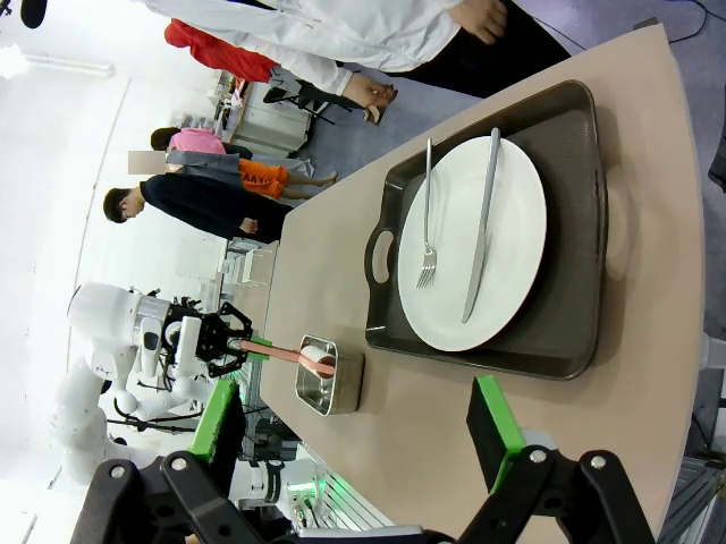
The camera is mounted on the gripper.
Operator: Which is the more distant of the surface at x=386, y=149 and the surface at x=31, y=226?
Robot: That would be the surface at x=31, y=226.
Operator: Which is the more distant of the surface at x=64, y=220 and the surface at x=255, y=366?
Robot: That would be the surface at x=64, y=220.
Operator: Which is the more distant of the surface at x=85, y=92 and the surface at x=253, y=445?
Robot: That would be the surface at x=85, y=92.
